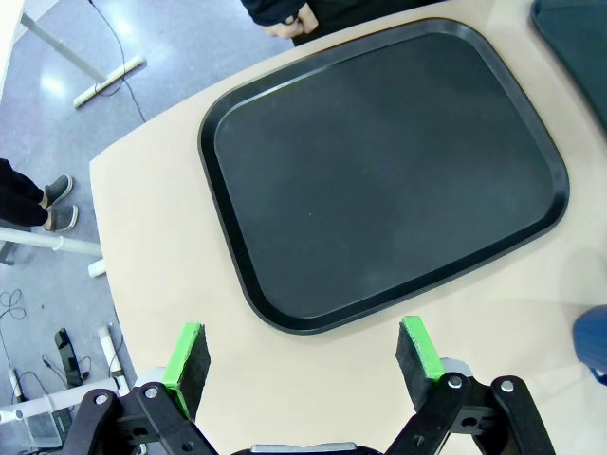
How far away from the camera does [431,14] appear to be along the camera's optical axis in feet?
1.10

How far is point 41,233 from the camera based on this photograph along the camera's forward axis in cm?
151.6

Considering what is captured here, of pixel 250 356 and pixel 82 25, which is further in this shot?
pixel 82 25

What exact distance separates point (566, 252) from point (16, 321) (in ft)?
7.62

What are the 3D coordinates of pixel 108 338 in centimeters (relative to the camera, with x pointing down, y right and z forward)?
(45.9, -84.7, 128.8)

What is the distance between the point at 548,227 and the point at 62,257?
185.7 cm

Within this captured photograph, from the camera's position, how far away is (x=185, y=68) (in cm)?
145.6

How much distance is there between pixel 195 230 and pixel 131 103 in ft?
4.97

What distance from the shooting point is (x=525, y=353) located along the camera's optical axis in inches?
10.56

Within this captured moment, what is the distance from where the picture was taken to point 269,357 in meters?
0.31

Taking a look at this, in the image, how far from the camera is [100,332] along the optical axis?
129.4cm

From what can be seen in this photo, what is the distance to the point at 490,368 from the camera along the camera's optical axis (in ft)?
0.90

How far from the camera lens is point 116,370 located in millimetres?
1256

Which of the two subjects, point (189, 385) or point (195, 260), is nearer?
point (189, 385)

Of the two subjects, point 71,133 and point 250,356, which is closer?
point 250,356

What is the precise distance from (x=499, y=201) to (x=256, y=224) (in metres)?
0.24

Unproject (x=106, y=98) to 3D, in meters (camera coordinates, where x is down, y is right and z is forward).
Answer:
(-0.730, -1.054, 1.540)

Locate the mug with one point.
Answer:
(593, 342)
